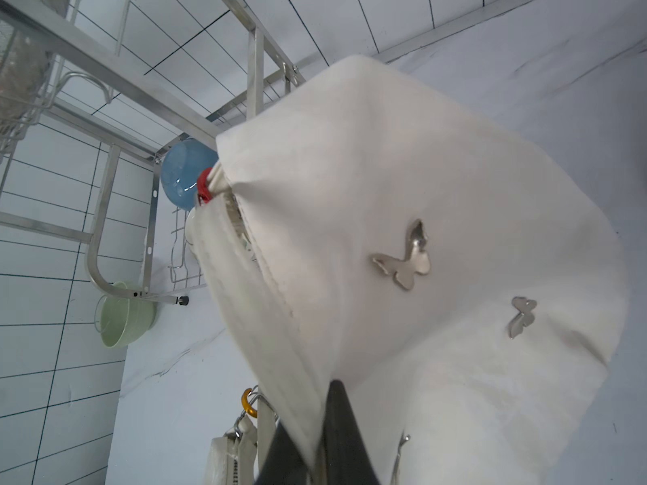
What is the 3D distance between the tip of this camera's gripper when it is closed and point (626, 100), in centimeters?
34.9

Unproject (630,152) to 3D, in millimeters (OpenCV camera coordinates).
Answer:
(260, -71, 238)

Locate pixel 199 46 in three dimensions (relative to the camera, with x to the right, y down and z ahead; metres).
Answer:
(-0.187, -0.276, 0.404)

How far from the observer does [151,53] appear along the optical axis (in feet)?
1.366

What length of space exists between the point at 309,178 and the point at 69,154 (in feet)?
2.349

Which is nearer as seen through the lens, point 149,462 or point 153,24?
point 153,24

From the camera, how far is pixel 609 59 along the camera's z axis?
25.7 centimetres

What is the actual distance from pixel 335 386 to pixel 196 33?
0.477 metres

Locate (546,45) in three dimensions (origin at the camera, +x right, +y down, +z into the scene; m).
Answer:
(0.229, -0.188, 0.285)

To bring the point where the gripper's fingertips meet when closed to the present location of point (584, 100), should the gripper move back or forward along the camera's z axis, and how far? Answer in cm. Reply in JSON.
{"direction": "forward", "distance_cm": 16.5}

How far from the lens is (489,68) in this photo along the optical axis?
0.308 meters

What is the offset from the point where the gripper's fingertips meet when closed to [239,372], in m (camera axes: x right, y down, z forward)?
(-0.124, 0.130, 0.306)

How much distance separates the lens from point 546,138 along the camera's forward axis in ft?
0.883

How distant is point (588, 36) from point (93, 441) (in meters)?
0.983

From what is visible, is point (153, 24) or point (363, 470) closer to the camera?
point (363, 470)

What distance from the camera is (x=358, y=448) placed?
66 mm

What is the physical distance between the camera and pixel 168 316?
51.3 centimetres

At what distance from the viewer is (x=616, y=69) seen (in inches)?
9.98

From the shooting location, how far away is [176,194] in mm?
422

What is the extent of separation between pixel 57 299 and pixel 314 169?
0.688 meters

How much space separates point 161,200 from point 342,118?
2.058 feet

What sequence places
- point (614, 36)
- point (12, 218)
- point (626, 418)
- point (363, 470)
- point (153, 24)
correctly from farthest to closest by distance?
point (153, 24)
point (12, 218)
point (614, 36)
point (626, 418)
point (363, 470)

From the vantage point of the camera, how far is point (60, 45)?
0.422 ft

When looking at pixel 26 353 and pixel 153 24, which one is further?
pixel 26 353

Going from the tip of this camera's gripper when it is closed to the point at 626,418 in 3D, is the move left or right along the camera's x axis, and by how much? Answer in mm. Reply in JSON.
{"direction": "right", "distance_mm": 229}

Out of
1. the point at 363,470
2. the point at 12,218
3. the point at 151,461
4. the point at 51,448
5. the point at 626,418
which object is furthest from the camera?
the point at 51,448

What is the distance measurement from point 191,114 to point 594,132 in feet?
1.126
